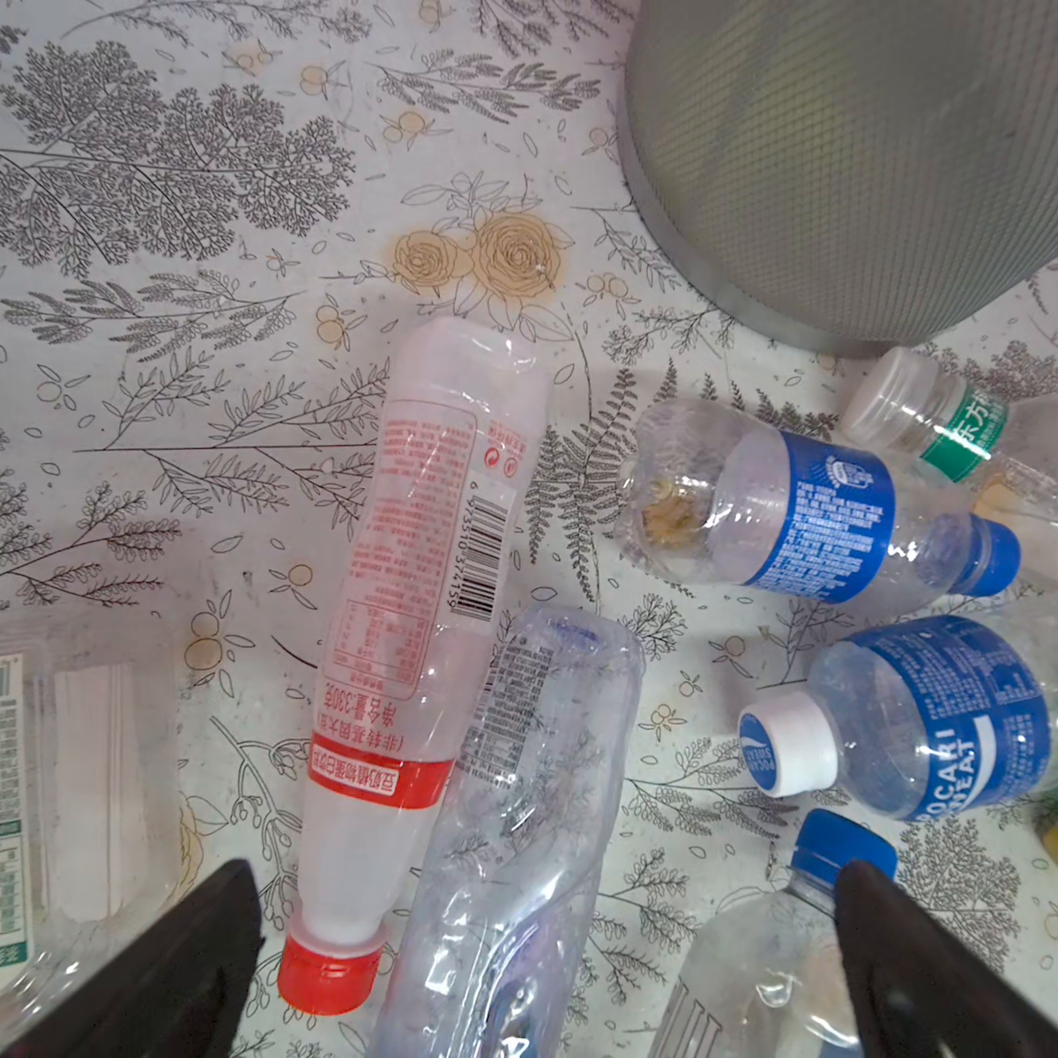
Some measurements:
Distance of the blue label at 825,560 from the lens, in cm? 21cm
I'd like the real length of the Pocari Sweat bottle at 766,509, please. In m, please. 0.16m
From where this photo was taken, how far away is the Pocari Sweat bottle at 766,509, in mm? 198mm
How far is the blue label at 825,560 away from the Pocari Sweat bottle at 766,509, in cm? 3cm
